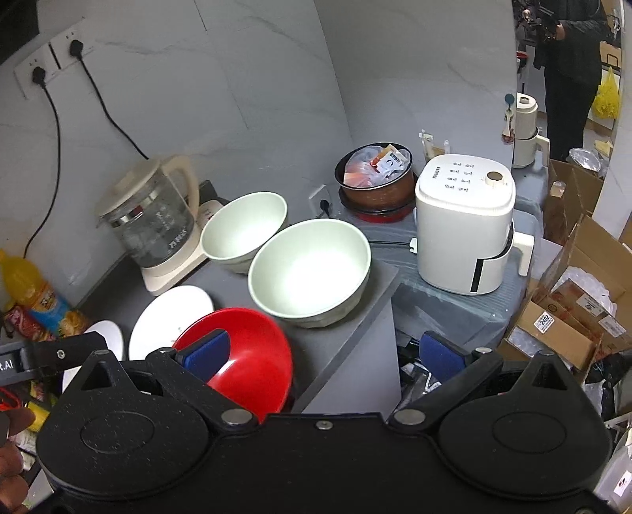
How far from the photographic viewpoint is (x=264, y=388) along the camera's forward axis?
11.97 inches

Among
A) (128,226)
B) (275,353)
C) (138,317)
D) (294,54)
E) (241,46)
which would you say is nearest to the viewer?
(275,353)

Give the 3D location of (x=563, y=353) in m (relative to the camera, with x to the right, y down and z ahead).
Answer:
(0.555, 0.215, 0.491)

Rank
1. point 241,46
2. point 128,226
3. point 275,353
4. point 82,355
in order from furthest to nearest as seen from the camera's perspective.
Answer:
point 241,46 > point 128,226 > point 275,353 > point 82,355

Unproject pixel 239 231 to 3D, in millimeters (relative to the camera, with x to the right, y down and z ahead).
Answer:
(-150, -52, 494)

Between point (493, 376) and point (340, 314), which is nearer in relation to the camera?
point (493, 376)

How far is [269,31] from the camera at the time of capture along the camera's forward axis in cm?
59.2

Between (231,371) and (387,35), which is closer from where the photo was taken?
(231,371)

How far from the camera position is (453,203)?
0.46 m

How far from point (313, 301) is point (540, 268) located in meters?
0.81

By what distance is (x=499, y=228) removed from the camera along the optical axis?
44.9 cm

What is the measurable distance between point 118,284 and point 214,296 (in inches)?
11.77

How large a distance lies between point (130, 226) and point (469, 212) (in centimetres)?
56.4

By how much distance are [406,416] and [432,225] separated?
0.50 meters

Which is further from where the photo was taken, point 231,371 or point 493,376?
point 231,371

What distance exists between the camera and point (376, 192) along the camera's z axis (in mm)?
746

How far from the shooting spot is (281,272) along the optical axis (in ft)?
1.29

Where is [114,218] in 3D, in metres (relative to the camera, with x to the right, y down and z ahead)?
(-0.339, -0.070, 0.380)

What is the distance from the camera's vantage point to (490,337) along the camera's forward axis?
22.42 inches

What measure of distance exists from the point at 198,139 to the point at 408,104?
0.59m

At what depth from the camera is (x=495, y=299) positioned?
0.56 m

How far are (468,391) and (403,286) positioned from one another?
63.7 cm

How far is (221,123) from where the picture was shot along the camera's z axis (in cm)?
62.1
